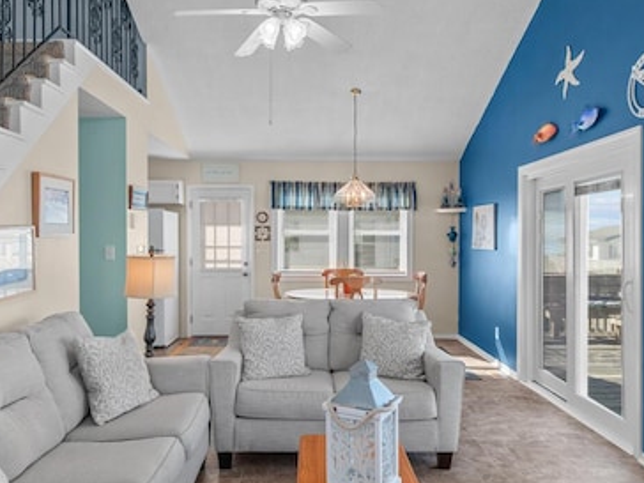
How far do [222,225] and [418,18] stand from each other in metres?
3.80

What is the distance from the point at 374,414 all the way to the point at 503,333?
162 inches

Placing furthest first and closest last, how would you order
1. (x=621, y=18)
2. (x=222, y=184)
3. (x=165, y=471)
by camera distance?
(x=222, y=184)
(x=621, y=18)
(x=165, y=471)

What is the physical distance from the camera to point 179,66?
538 centimetres

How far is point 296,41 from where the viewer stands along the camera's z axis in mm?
3019

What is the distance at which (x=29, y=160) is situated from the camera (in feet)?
10.8

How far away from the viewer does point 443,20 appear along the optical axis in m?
4.74

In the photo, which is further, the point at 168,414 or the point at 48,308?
the point at 48,308

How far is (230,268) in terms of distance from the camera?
7401 millimetres

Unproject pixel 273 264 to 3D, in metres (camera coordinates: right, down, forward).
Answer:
(-0.62, 0.29, 7.40)

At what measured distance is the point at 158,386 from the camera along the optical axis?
3.24m

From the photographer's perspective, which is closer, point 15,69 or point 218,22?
point 15,69

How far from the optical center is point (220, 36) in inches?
195

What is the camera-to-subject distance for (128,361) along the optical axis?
300 centimetres

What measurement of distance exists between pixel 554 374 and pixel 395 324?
184cm

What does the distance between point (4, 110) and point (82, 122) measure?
1.50 metres

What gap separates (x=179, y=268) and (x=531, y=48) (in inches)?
192

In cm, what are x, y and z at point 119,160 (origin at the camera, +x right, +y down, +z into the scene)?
(-164, -67, 466)

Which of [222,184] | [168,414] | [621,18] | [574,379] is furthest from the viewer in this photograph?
[222,184]

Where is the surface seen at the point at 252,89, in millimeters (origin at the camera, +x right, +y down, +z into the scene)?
(-699, -1540, 5704)

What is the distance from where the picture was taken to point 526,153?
16.4ft

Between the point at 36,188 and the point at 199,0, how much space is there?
2.17 meters
